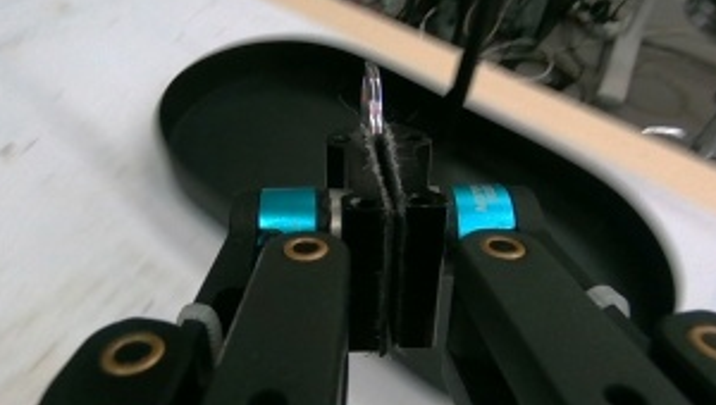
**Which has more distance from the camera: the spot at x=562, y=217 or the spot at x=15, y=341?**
spot at x=562, y=217

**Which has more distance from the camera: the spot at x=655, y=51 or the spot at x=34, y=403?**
spot at x=655, y=51

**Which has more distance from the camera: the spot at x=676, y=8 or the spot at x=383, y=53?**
spot at x=676, y=8

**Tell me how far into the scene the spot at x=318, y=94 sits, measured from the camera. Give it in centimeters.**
35.7

